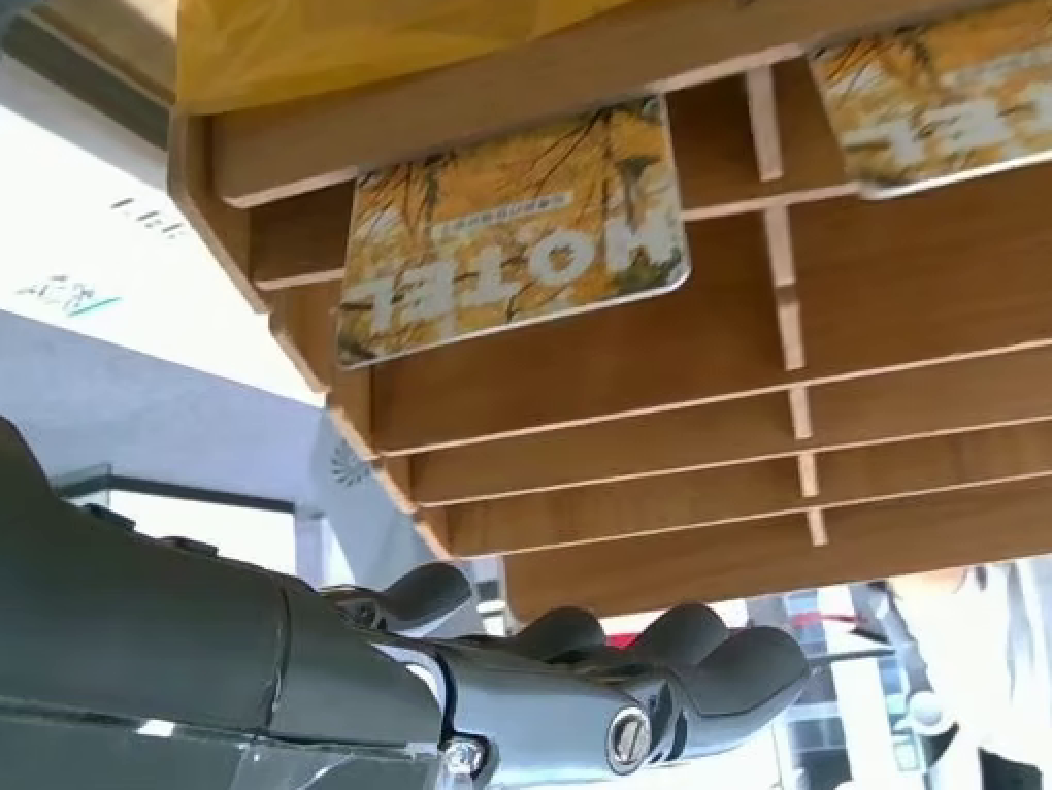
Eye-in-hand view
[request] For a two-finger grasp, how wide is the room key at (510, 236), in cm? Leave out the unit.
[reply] 5.5
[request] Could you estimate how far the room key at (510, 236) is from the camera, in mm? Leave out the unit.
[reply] 138
